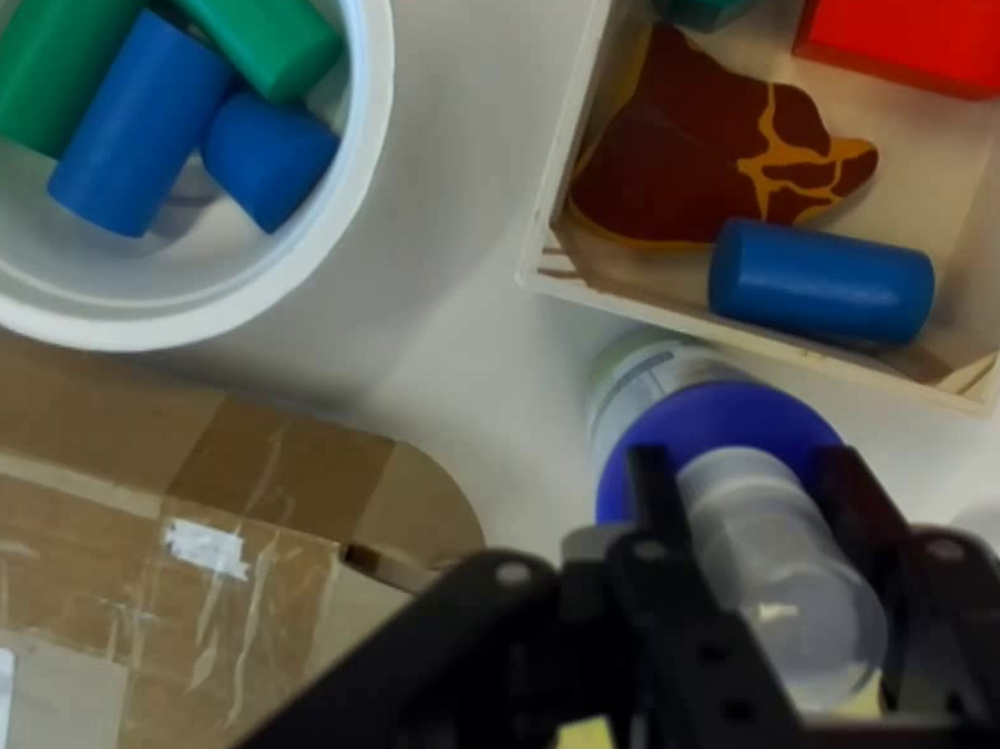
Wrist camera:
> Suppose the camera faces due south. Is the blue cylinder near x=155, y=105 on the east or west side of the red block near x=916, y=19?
East.
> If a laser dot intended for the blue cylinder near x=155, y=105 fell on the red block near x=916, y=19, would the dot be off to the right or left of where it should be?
Right.
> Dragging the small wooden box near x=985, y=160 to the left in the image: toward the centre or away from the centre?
Toward the centre.
